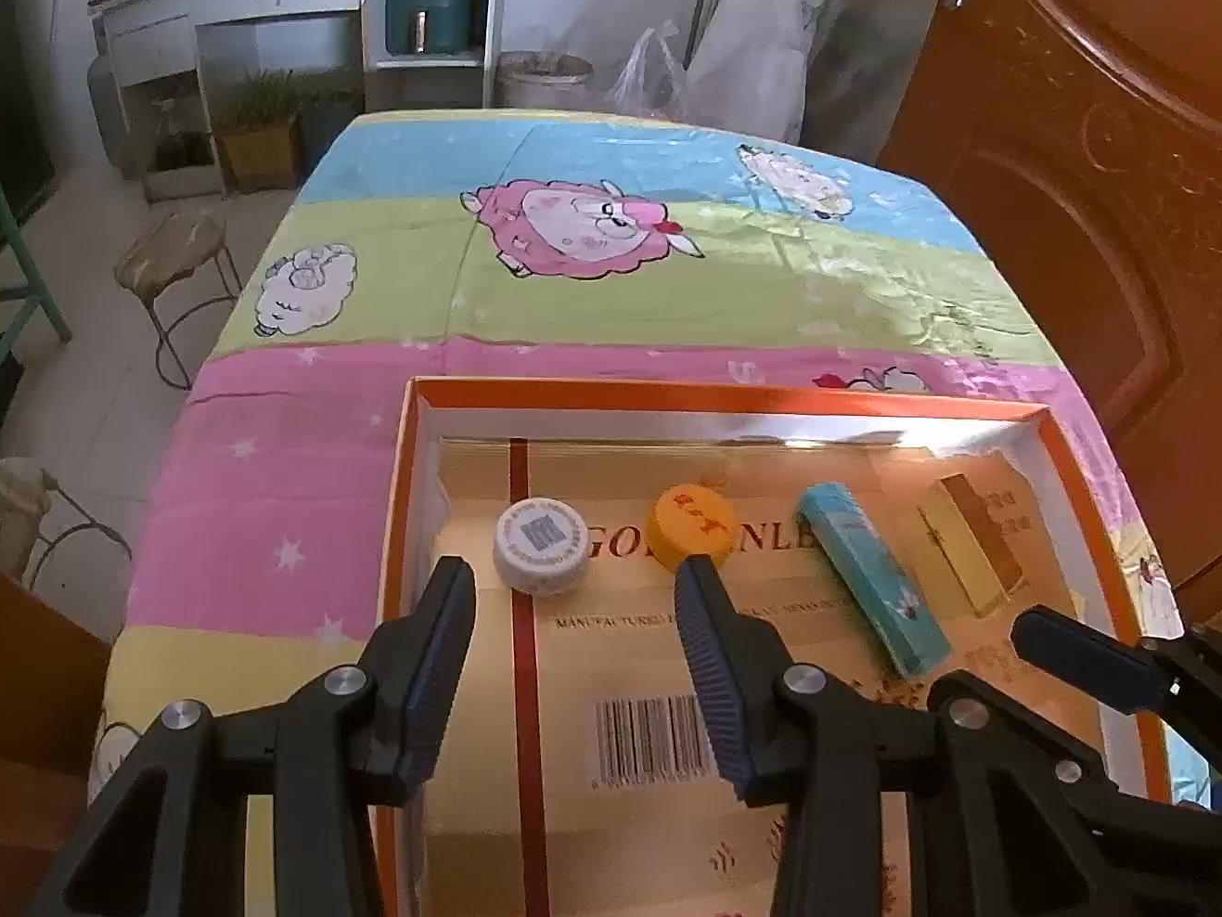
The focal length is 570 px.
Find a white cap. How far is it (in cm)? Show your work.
Location: (541, 546)
Opposite edges: (541, 497), (541, 596)
Apparent size = 596 − 497 = 99 px
Real size ≈ 3.1 cm
Depth = focal length × real size / apparent size = 570 × 3.1 / 99 = 17.8 cm
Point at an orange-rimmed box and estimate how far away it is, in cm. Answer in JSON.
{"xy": [400, 518], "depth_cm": 15.7}
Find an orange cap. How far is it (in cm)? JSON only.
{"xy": [689, 524], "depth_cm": 18.1}
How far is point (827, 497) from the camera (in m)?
0.194
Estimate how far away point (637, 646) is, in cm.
16.1
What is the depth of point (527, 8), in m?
1.416
